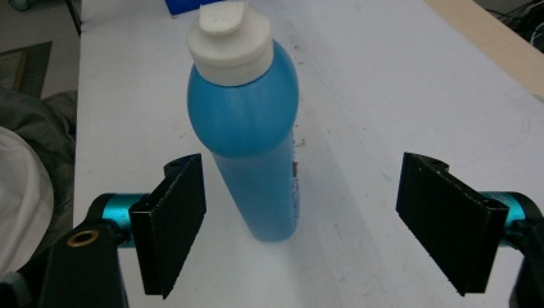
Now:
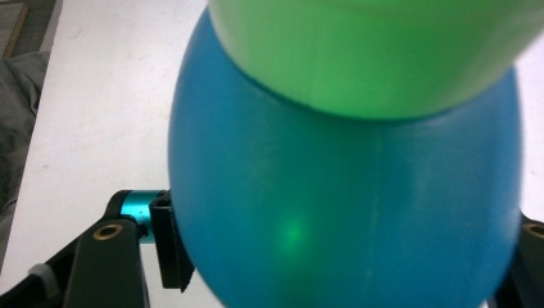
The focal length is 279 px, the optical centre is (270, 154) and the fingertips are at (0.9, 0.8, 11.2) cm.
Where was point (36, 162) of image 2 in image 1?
[82, 169]
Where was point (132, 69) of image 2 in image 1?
[142, 95]
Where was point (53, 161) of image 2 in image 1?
[94, 166]
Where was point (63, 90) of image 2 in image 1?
[93, 116]
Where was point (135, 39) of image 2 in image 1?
[141, 72]
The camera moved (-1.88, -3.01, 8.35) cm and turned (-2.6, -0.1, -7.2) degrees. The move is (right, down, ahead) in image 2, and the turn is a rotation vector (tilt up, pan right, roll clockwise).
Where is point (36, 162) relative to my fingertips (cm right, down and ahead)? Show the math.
Same point in image 1: (82, 169)
Lens distortion: small
Corrected for the turn = (82, 169) rotated by (2.6, 0.1, 7.2) degrees = (83, 133)
Shift in x = 83 − 36 = 47 px
Pixels from centre = 83 − 270 = -187 px
Depth = (focal length × move right − pixels from centre × move ahead) ÷ shift = (279 × (-1.88) − (-187) × 8.35) ÷ 47 = (-524.52 − (-1561.45)) ÷ 47 = 1036.93 ÷ 47 = 22.1 cm
Right of the camera ≈ -18.8 cm
Down from the camera ≈ 0.6 cm
Offset = (right, down, depth) − fingertips = (-18.8, 0.6, 22.1) − (0.9, 0.8, 11.2) = (-19.7, -0.2, 10.9) cm
Is that point where the fingertips would close? no
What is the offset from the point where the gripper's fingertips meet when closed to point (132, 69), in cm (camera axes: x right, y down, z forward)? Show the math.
Same point in image 1: (142, 95)
Lens distortion: small
Corrected for the turn = (142, 95) rotated by (2.6, 0.1, 7.2) degrees = (150, 66)
Shift in x = 150 − 132 = 18 px
Pixels from centre = 150 − 270 = -120 px
Depth = (focal length × move right − pixels from centre × move ahead) ÷ shift = (279 × (-1.88) − (-120) × 8.35) ÷ 18 = (-524.52 − (-1002)) ÷ 18 = 477.48 ÷ 18 = 26.5 cm
Right of the camera ≈ -13.2 cm
Down from the camera ≈ -8.1 cm
Offset = (right, down, depth) − fingertips = (-13.2, -8.1, 26.5) − (0.9, 0.8, 11.2) = (-14.1, -8.9, 15.3) cm
Is that point where the fingertips would close? no
